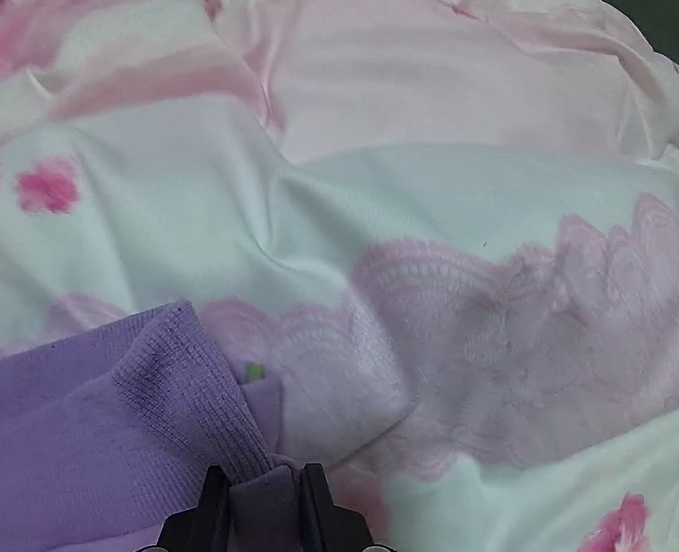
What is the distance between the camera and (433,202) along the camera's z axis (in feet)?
0.467

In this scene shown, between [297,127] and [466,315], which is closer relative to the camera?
[466,315]

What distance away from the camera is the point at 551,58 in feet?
0.733

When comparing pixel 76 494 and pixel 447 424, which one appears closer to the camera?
pixel 76 494

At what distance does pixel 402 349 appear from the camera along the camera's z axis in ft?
0.474

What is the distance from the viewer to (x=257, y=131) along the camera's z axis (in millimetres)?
183

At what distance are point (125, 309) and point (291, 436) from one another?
81 millimetres

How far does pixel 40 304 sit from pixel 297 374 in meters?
0.115

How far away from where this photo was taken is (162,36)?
0.752ft

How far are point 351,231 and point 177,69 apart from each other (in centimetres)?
17.8

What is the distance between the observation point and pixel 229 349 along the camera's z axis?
13.9 centimetres

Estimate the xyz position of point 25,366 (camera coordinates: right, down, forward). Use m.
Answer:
(-0.117, 0.029, 0.123)

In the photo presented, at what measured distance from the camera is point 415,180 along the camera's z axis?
0.149m

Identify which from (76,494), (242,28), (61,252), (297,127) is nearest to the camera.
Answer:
(76,494)

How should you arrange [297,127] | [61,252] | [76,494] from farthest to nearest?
[297,127]
[61,252]
[76,494]

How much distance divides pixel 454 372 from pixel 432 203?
6.1cm

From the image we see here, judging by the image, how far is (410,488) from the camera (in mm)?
177

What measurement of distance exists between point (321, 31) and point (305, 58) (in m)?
0.025

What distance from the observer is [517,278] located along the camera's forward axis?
0.133m

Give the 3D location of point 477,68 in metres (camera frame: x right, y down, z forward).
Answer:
(0.081, -0.120, 0.210)

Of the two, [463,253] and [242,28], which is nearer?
[463,253]

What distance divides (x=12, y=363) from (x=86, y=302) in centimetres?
4.0

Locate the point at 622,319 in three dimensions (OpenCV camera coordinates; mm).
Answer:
(116, 10, 142)
